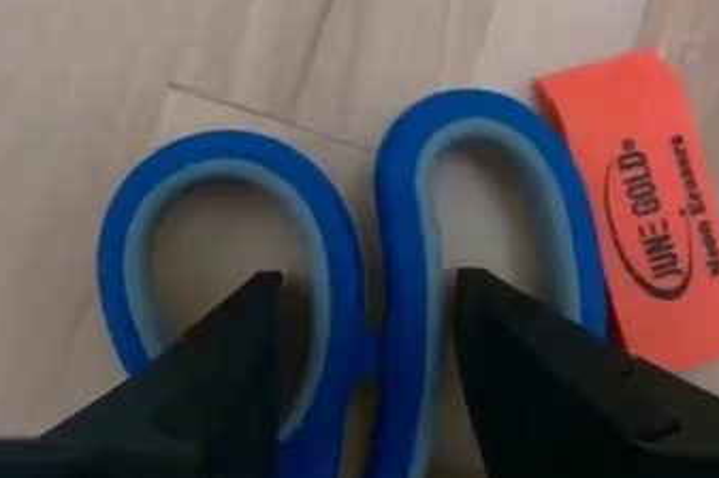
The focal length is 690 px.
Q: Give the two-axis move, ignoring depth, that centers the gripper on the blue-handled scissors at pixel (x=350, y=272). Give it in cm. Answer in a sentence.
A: Move 0.3 centimetres to the left and 0.9 centimetres up.
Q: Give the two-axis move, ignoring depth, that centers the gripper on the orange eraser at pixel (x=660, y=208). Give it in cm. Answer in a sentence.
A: Move 4.5 centimetres to the right and 1.4 centimetres up.
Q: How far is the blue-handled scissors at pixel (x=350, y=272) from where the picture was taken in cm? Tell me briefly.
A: About 9.6 centimetres from the camera.
